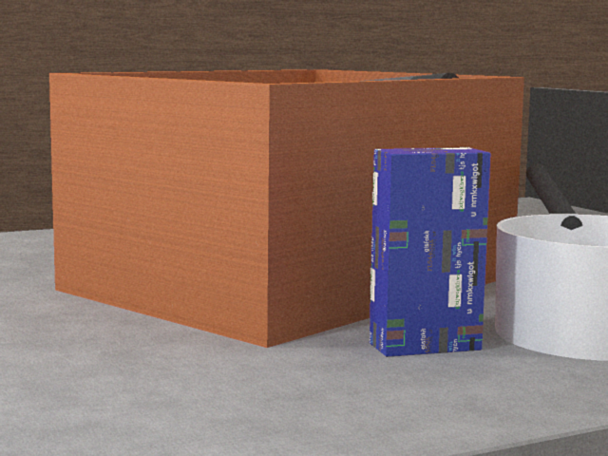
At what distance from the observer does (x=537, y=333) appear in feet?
2.952

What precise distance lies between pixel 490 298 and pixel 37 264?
51.2cm

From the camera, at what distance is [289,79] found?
130.3cm

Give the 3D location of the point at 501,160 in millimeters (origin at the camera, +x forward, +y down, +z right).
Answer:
(1144, -73, 211)

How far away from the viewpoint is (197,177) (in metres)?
0.934

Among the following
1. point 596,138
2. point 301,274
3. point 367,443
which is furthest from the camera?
point 596,138

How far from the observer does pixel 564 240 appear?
102.7 cm

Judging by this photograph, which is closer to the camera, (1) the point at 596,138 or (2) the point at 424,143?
(2) the point at 424,143

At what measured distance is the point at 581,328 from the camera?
878mm

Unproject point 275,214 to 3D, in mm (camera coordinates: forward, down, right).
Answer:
(888, -11, -24)

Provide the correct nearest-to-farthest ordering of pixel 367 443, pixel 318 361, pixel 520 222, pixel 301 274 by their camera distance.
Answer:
pixel 367 443 → pixel 318 361 → pixel 301 274 → pixel 520 222

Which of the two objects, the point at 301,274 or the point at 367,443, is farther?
the point at 301,274

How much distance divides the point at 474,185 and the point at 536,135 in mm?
958

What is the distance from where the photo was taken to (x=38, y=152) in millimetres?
3926

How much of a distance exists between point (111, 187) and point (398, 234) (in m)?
0.303

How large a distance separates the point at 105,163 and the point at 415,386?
0.388 meters

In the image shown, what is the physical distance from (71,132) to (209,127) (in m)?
0.196

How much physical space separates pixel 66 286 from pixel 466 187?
0.438 meters

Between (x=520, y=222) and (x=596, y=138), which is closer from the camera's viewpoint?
(x=520, y=222)

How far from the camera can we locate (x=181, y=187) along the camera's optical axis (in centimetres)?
94.9

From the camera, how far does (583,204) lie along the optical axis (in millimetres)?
1700

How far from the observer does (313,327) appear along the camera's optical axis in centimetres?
94.3

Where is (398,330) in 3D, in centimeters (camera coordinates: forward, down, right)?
(87.8, 8.4, 7.7)
